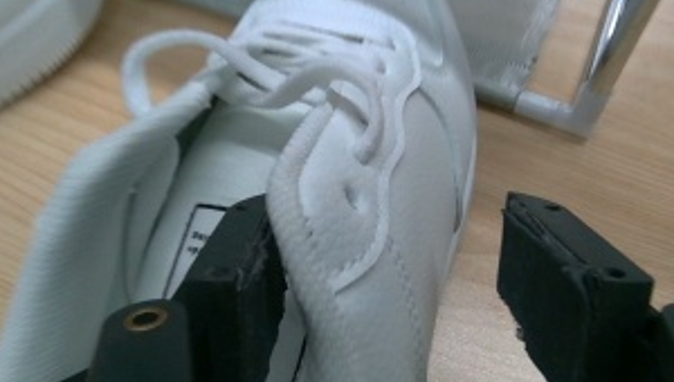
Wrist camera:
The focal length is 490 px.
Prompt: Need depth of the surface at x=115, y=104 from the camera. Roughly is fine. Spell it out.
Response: Twenty-five centimetres

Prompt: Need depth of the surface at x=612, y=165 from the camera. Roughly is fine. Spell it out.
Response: Twenty-one centimetres

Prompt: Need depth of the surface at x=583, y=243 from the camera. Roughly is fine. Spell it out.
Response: Eight centimetres

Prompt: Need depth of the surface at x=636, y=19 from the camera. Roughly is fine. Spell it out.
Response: Seventeen centimetres

